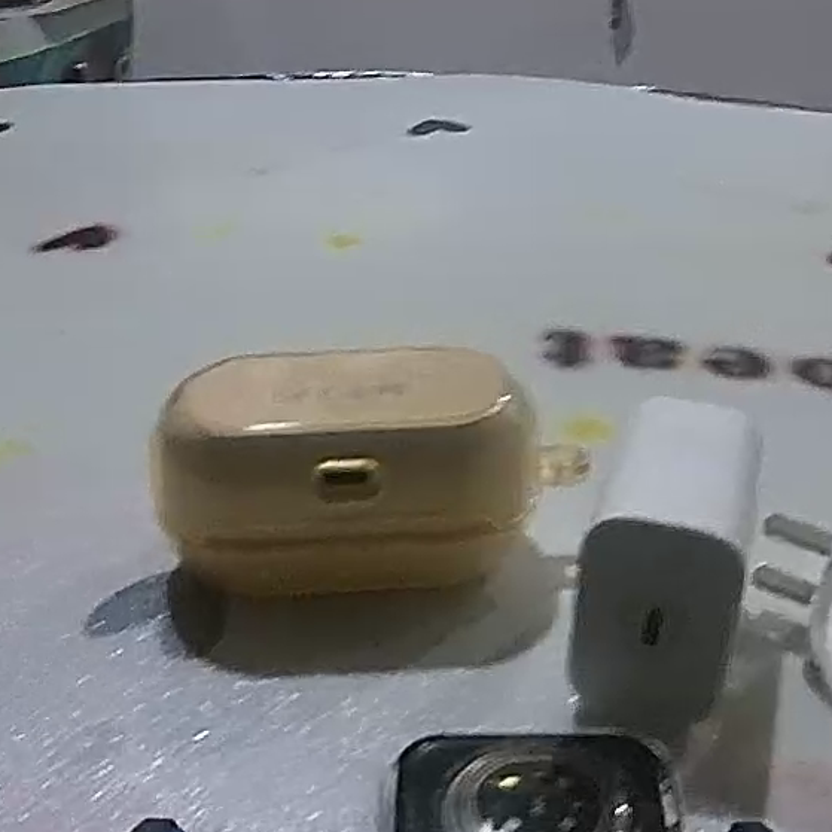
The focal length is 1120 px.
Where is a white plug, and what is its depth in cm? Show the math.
Position in the image: (660, 588)
Edge pixels: (581, 552), (744, 576)
Span in the image = sqrt((744 - 581)^2 + (576 - 552)^2) = 165 px
Real span: about 2.6 cm
Distance = focal length * real span / span in the image = 1120 * 2.6 / 165 = 17.6 cm
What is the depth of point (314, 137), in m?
0.486
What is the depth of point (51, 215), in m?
0.409
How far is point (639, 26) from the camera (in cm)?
105.8
